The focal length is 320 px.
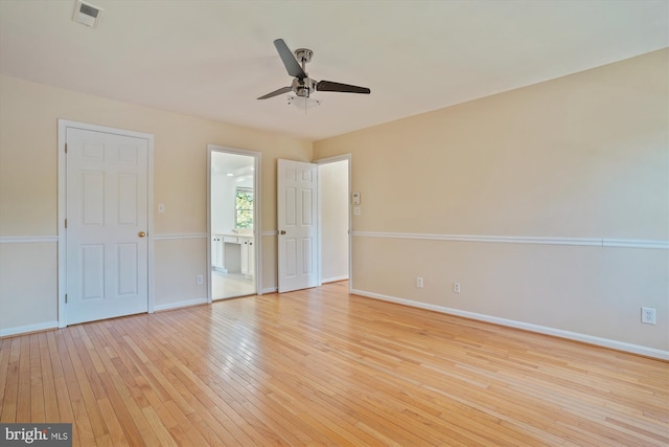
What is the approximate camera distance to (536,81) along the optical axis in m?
3.19

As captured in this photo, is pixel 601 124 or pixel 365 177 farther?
pixel 365 177

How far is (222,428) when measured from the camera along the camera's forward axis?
1.79 meters

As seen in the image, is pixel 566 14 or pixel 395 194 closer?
pixel 566 14

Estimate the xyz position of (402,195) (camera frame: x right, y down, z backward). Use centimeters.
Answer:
(95, -39, -444)

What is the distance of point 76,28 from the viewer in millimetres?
2320

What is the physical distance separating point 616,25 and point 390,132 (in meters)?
2.58

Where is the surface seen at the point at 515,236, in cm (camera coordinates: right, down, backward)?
(193, 13, -343)

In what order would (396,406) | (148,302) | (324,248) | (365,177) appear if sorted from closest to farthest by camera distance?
(396,406)
(148,302)
(365,177)
(324,248)

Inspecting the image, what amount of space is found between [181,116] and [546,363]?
189 inches

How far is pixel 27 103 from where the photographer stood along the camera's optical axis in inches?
127

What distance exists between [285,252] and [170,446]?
365 centimetres

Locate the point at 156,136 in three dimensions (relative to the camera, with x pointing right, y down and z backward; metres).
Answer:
(-2.25, -1.10, -4.06)

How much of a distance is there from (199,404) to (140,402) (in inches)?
14.9

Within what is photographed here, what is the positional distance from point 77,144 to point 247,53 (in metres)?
2.33

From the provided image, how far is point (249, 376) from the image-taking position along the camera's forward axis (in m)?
2.39

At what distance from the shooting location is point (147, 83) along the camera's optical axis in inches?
127

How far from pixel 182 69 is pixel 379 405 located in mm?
3174

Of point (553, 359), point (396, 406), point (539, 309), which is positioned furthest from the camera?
point (539, 309)

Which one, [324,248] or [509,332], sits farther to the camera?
[324,248]

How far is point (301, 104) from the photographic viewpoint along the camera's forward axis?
111 inches

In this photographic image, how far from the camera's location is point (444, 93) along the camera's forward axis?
139 inches

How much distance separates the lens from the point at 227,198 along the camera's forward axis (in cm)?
811
